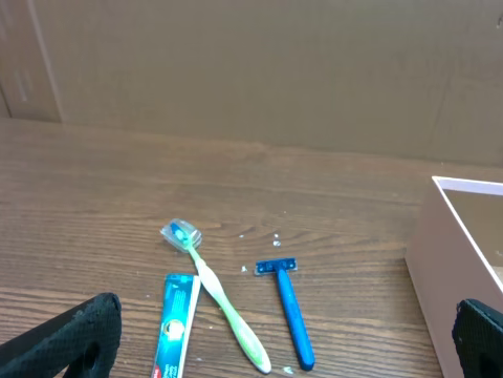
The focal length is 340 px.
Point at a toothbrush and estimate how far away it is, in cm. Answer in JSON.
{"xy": [180, 234], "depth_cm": 34.8}
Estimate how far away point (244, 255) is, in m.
0.36
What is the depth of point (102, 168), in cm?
49.2
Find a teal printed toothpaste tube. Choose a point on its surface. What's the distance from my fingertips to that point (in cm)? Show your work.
Where the fingertips would meet: pixel (287, 311), depth ~ 9.5 cm
Teal printed toothpaste tube: pixel (182, 284), depth ~ 30.3 cm
Ahead = object depth - fingertip depth = 30.3 - 9.5 = 20.8 cm
Right of the fingertips ~ -9.5 cm
Down from the fingertips ~ 5.0 cm
Straight-line distance = sqrt(ahead**2 + right**2 + down**2) = sqrt(20.8**2 + (-9.5)**2 + 5.0**2) = 23.4 cm
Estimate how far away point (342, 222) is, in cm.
42.4
